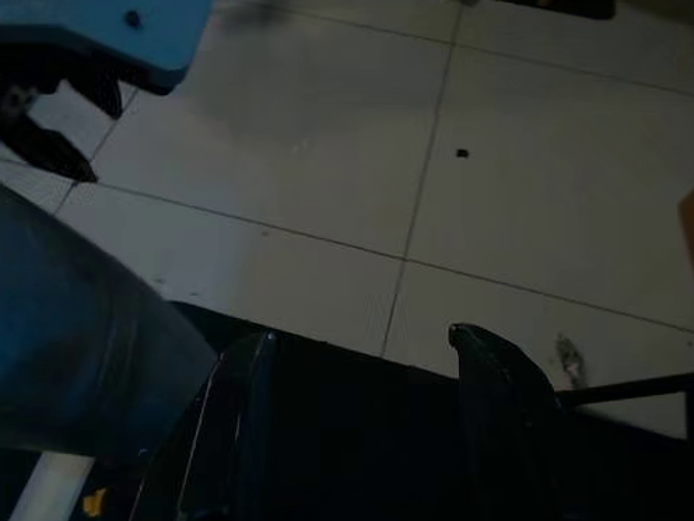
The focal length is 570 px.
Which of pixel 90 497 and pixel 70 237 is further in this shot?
pixel 90 497

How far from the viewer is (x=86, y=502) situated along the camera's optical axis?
685mm

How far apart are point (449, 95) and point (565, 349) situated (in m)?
0.568

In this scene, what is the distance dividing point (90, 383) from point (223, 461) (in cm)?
16.7

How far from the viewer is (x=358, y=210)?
99.3 centimetres

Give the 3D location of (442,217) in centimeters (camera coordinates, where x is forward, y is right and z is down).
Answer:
(100.0, 16.6, -7.5)

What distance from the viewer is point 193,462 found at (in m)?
0.072

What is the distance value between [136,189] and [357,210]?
0.395m

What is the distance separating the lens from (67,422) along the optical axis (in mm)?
213

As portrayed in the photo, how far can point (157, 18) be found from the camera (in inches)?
8.17

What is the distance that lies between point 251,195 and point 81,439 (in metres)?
0.791

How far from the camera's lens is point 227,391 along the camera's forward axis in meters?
0.080

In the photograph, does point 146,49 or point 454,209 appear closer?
point 146,49

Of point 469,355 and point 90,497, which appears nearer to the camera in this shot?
point 469,355

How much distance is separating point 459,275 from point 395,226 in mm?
139

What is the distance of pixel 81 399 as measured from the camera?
21.2 cm

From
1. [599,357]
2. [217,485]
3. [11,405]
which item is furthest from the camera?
[599,357]

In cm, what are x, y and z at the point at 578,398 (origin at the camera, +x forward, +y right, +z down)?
(79.9, 32.2, 19.3)

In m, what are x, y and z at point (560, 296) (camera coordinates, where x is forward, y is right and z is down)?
(0.935, 0.346, 0.058)

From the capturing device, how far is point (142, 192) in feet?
3.219

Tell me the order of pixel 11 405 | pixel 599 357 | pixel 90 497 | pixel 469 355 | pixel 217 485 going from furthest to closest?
pixel 599 357
pixel 90 497
pixel 11 405
pixel 469 355
pixel 217 485

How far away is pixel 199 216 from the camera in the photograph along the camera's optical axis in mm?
963
